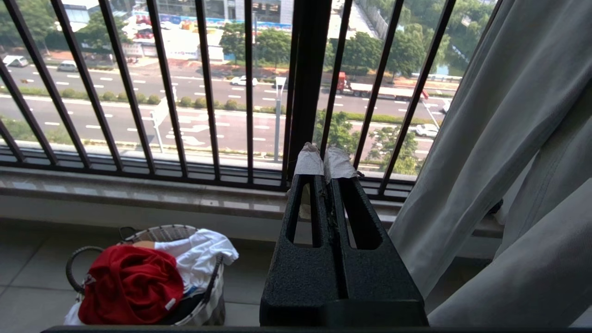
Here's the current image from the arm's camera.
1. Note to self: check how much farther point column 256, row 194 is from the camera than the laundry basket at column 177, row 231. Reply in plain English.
Point column 256, row 194 sits 19.8 cm further back.
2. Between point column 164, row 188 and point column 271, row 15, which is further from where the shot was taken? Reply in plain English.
My answer is point column 164, row 188.
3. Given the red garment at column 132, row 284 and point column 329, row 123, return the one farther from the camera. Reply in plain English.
I think point column 329, row 123.
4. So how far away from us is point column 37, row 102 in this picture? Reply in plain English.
I'd say 105.7 cm.
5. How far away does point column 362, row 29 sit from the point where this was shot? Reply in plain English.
Estimated at 83.7 cm.
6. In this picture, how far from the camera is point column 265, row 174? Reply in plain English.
121.4 cm or so.
